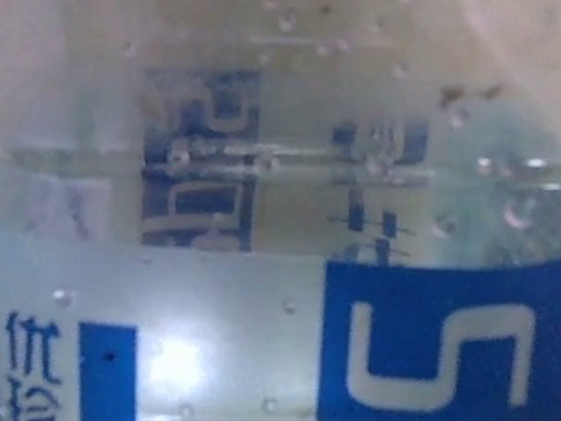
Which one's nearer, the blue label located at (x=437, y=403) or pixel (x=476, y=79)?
blue label located at (x=437, y=403)
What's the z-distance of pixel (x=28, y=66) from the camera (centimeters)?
10.2
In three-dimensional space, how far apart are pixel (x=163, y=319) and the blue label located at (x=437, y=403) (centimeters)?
1.9
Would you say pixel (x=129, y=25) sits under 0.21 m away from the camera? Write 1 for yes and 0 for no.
1
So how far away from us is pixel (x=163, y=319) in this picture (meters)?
0.050
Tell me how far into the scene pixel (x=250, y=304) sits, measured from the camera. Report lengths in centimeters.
5.0
